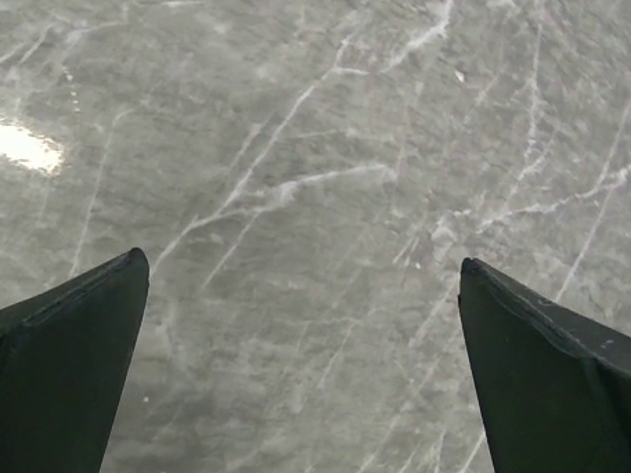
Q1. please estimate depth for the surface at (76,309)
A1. 109 mm or so.

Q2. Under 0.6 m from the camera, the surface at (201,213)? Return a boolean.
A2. True

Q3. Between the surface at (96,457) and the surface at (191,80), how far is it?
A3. It's about 248 mm.

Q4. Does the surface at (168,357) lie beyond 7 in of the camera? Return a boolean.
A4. True

